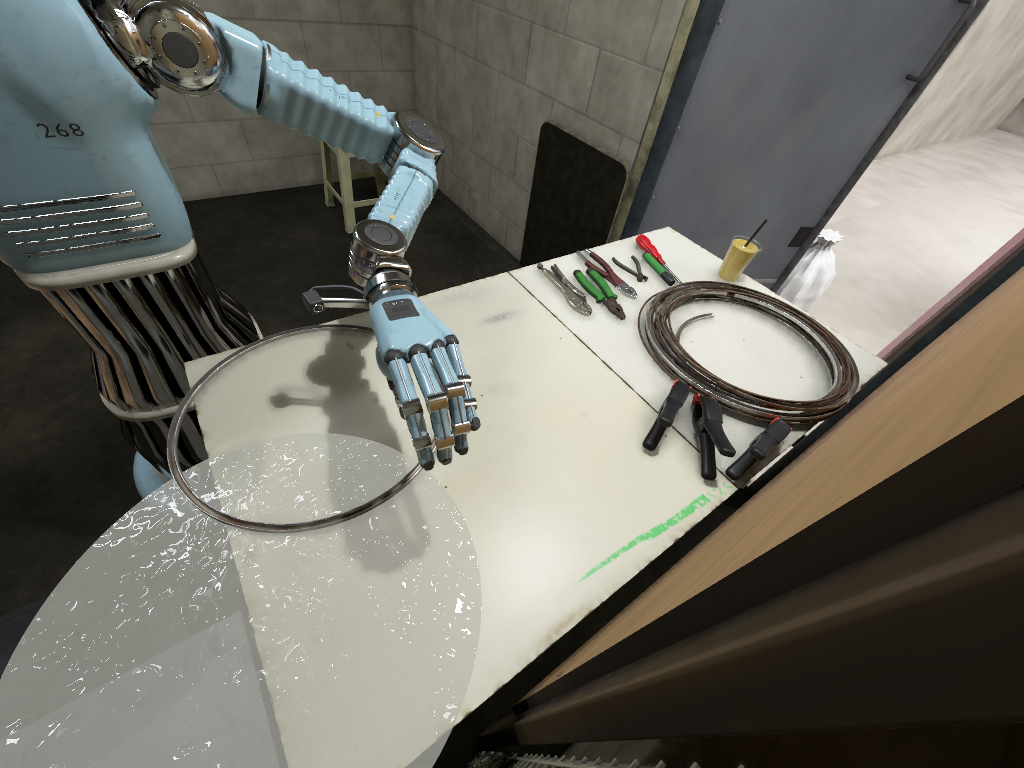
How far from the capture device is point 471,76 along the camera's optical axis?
2.02 m

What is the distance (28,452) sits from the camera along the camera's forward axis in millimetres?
1213

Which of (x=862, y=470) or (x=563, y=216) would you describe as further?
(x=563, y=216)

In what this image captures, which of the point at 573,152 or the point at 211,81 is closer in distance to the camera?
the point at 211,81

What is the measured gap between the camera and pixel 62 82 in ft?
1.45

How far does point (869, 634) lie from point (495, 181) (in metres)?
2.38

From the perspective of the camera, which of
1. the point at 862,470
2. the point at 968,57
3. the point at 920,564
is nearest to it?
the point at 920,564

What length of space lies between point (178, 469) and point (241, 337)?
38.7 centimetres

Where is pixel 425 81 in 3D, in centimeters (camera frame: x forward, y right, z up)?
(237.2, -50.2, 175.6)

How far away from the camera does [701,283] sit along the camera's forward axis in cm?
94.6

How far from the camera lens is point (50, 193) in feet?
1.68

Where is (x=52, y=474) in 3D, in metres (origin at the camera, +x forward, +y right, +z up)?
(1.179, -1.326, -0.261)

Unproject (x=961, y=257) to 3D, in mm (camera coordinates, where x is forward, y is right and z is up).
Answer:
(3024, 3326, 936)

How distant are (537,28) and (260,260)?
157.1cm

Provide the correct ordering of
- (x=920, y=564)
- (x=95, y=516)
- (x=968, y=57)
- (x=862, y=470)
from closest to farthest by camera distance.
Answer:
1. (x=920, y=564)
2. (x=862, y=470)
3. (x=95, y=516)
4. (x=968, y=57)

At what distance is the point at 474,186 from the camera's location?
234.4cm

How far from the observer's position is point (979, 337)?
0.19 metres

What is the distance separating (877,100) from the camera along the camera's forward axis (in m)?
1.33

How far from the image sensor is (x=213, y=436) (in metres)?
0.56

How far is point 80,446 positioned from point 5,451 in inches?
7.30

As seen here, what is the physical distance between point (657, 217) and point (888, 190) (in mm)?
3989

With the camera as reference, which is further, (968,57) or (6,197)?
(968,57)

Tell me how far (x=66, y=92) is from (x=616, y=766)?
779mm
